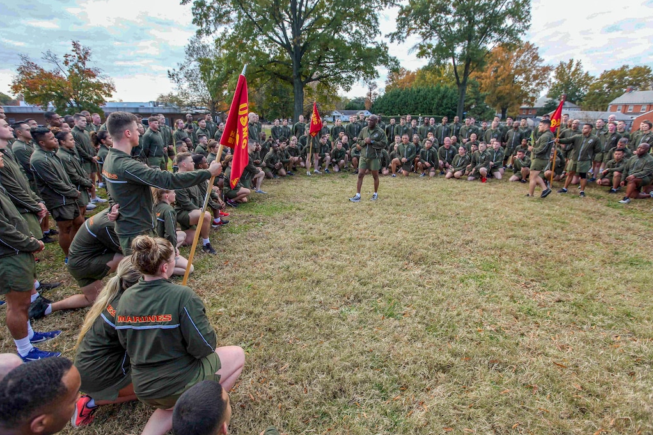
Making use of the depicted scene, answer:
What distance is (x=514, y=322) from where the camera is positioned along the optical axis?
369 cm

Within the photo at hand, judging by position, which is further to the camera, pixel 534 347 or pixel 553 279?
pixel 553 279

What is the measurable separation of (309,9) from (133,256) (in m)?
25.7

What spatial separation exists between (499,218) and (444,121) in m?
7.94

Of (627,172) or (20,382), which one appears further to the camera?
(627,172)

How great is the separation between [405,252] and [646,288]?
10.1 ft

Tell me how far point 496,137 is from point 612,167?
3.82 metres

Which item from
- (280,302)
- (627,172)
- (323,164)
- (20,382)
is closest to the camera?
(20,382)

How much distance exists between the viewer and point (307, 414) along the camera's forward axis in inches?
103

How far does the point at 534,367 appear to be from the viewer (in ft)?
9.96

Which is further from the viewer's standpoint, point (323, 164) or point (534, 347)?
point (323, 164)

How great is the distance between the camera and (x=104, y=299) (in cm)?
240

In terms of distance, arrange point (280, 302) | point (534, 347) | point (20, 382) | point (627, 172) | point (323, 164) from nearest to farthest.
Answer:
point (20, 382) → point (534, 347) → point (280, 302) → point (627, 172) → point (323, 164)

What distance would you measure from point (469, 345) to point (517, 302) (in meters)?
1.19

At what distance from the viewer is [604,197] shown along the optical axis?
29.1 feet

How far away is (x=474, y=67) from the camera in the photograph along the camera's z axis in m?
26.2

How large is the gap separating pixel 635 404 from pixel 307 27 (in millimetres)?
25642

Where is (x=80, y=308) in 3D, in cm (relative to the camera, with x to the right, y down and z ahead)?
(-285, 106, 388)

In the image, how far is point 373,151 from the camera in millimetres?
8311

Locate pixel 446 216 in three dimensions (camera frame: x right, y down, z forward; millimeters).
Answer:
(2583, -12, 7251)

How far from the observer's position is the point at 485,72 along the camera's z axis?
39.2 meters

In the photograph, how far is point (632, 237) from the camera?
19.9ft

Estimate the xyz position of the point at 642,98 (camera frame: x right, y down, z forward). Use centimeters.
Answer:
(5226, -1966, 5569)
